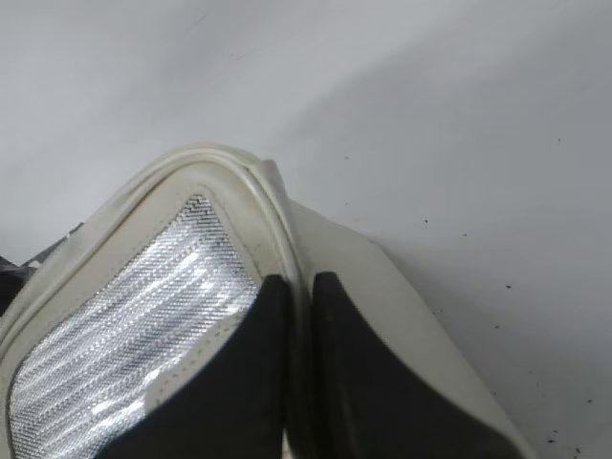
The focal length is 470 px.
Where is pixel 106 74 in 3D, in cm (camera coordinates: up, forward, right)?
(9.6, 32.9, -14.0)

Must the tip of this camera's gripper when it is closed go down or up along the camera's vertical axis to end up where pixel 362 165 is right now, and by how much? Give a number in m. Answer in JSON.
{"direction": "up", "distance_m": 0.048}

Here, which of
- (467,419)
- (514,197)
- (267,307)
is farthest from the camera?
(514,197)

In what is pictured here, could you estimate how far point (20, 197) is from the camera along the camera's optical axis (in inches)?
13.00

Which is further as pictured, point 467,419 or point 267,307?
point 267,307

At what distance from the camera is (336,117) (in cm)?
24.0

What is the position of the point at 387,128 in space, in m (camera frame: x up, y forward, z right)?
(0.040, 0.225, 0.038)

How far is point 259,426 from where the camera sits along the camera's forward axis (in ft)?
0.20

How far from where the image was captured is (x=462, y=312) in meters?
0.19

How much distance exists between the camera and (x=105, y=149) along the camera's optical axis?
30.7cm

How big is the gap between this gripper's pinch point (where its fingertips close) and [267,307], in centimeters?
2.6

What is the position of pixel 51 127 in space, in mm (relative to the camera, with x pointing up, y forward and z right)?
(60, 338, -183)

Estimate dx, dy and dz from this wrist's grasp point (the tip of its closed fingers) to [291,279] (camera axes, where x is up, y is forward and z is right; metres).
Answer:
(0.009, -0.009, -0.003)

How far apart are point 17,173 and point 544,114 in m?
0.34

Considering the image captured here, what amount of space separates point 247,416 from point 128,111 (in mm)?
284

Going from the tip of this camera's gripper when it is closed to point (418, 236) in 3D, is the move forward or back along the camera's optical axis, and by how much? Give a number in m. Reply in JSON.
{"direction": "forward", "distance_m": 0.083}

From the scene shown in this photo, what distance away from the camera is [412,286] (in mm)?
200

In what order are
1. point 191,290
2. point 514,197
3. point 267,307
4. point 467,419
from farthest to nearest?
point 514,197, point 191,290, point 267,307, point 467,419

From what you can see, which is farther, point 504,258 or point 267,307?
point 504,258

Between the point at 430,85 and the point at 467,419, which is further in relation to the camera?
the point at 430,85

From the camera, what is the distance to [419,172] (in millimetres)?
213

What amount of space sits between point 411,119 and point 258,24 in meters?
0.12

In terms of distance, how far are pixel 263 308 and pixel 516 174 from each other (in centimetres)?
14.1

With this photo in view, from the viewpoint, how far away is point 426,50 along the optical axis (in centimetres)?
22.8

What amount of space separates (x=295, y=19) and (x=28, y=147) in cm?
21.8

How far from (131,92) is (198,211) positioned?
0.688 feet

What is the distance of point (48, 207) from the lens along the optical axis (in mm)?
315
